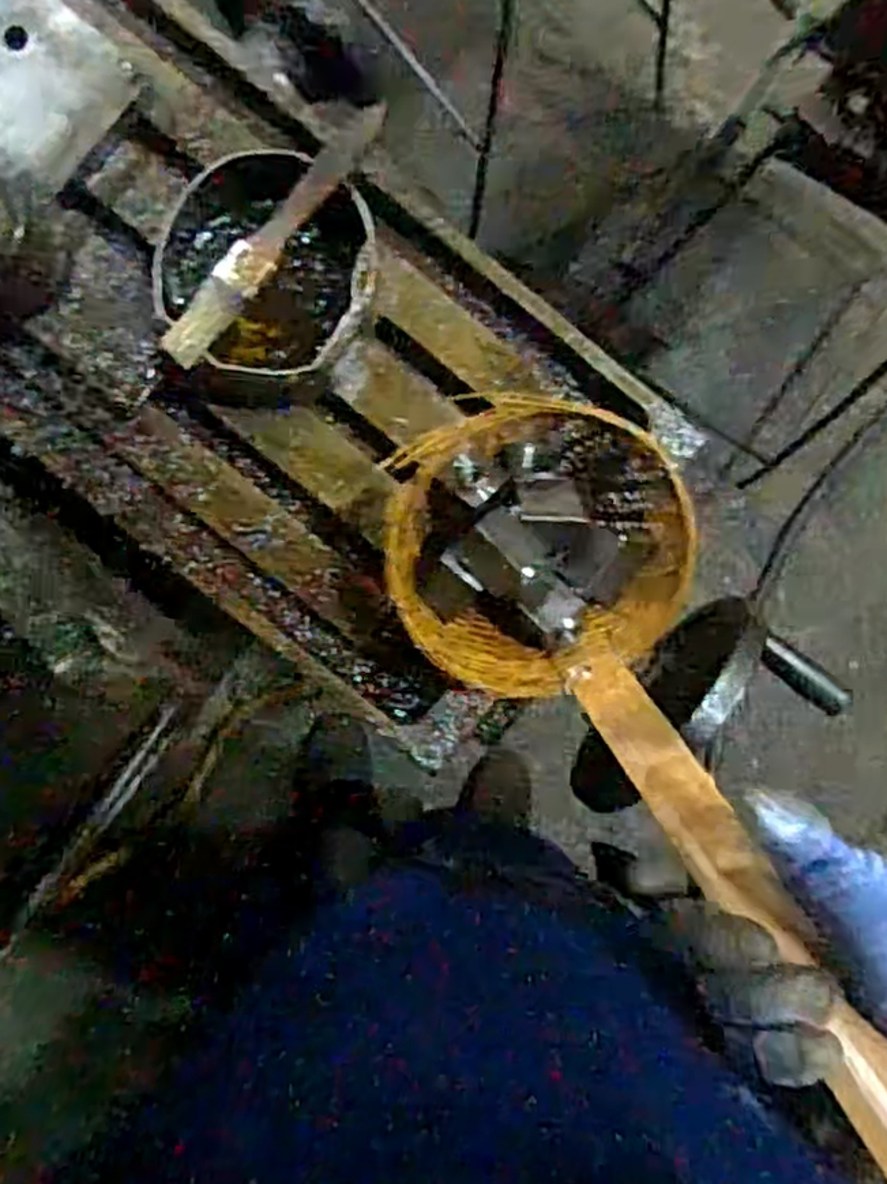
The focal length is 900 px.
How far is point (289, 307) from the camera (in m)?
0.426
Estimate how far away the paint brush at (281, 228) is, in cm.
42.7
